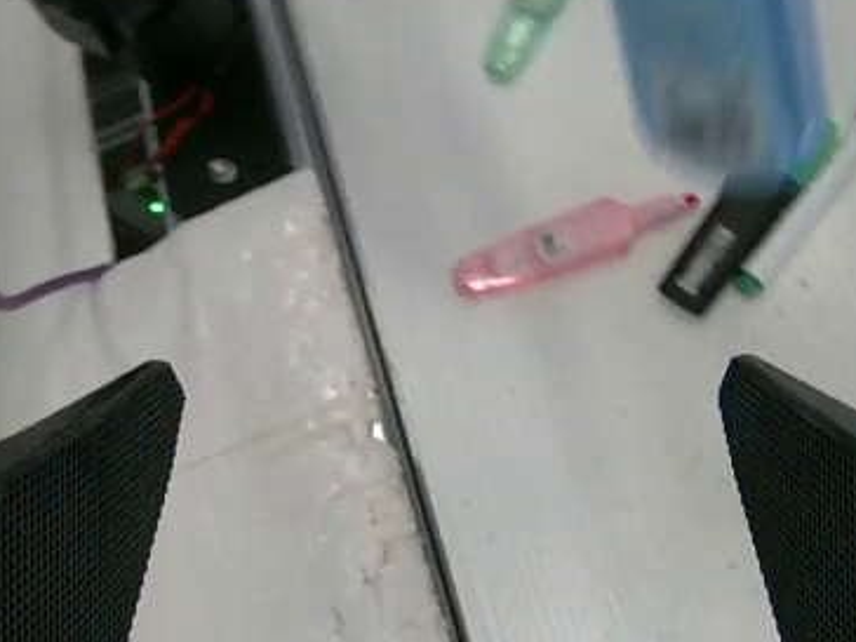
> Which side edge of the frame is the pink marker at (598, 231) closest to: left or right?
right
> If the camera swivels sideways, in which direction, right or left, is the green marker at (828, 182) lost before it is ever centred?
left
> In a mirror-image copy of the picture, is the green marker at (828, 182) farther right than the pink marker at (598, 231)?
no
